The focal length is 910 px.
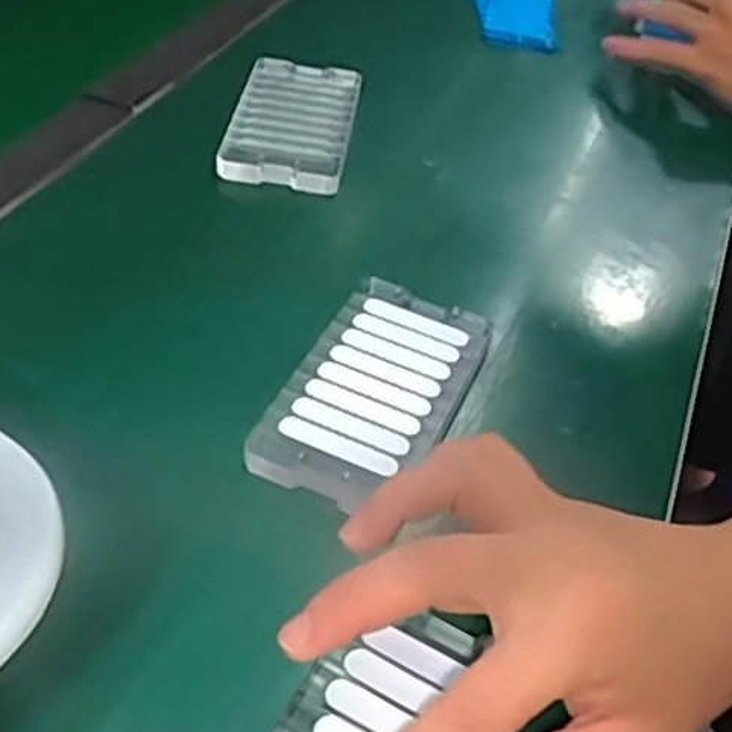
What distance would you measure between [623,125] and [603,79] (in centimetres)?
5.2

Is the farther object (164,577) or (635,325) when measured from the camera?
(635,325)

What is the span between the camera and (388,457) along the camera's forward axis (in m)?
0.358

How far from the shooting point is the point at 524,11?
2.243ft

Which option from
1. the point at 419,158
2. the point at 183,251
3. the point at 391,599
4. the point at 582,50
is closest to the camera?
the point at 391,599

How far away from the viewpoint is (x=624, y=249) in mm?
491

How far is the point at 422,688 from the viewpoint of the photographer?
0.963 ft

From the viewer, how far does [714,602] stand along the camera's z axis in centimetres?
27.7

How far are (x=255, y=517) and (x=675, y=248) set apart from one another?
28.6 centimetres

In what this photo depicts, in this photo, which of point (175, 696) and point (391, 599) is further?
point (175, 696)

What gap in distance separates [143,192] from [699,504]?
0.600 metres

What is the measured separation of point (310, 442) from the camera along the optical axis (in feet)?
1.178

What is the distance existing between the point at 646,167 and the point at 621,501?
258 millimetres

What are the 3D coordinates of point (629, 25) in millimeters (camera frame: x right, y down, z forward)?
(186, -241, 625)

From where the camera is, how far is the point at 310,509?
1.139ft

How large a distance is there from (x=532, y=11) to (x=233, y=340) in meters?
0.417

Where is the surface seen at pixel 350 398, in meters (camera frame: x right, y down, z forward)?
(-0.006, 0.013, 0.377)

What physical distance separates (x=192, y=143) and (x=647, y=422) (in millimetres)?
290

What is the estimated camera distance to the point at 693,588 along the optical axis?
0.921ft

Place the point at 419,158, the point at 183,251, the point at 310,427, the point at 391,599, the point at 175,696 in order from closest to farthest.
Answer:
the point at 391,599 → the point at 175,696 → the point at 310,427 → the point at 183,251 → the point at 419,158

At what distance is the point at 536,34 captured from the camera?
2.169 feet

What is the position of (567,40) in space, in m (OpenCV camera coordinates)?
(0.148, -0.240, 0.652)

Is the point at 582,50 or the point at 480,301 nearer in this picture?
the point at 480,301
